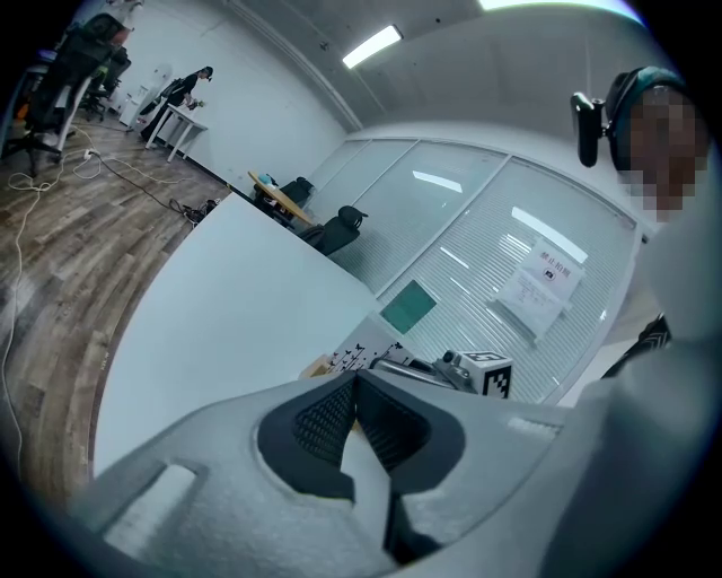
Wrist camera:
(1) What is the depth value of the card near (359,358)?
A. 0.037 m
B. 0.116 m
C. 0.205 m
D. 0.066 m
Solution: C
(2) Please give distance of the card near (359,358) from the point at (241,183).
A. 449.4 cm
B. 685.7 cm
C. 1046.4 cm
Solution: A
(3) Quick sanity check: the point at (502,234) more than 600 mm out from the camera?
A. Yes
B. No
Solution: A
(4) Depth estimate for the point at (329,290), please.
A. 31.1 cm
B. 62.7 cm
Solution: B
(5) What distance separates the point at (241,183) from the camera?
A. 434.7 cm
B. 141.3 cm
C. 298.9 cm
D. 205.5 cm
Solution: C
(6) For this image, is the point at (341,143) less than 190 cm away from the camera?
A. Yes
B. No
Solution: B
